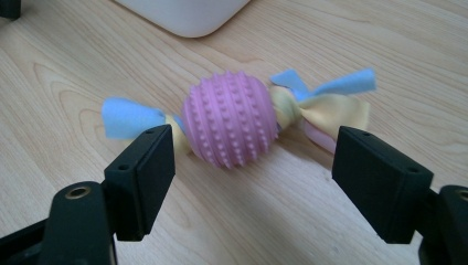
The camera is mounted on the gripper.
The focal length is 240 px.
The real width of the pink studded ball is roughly 0.05 metres.
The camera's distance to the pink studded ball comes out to 0.12 metres.
